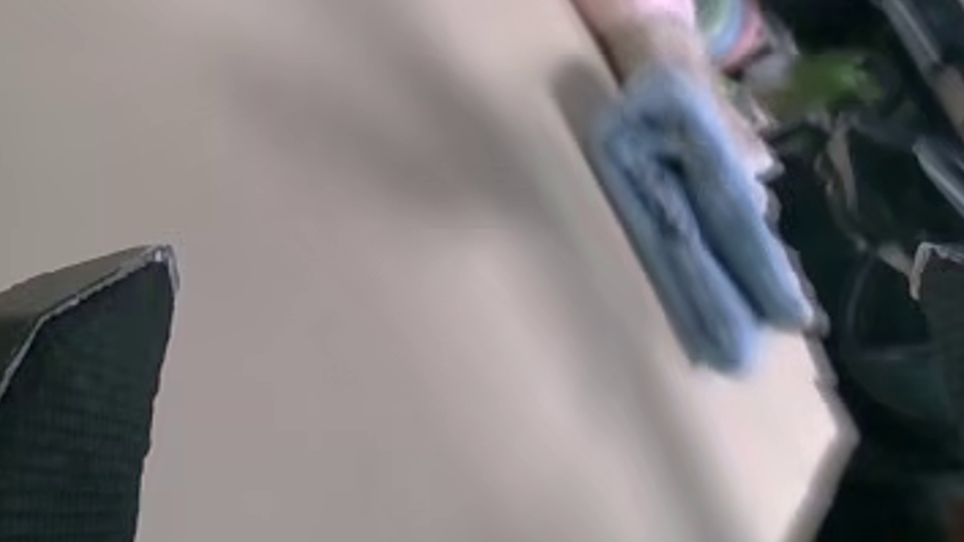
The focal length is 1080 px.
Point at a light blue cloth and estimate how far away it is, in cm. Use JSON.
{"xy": [684, 197], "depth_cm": 52.1}
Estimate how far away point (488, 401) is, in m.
0.30
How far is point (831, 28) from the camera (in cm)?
32.7
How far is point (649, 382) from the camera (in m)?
0.44
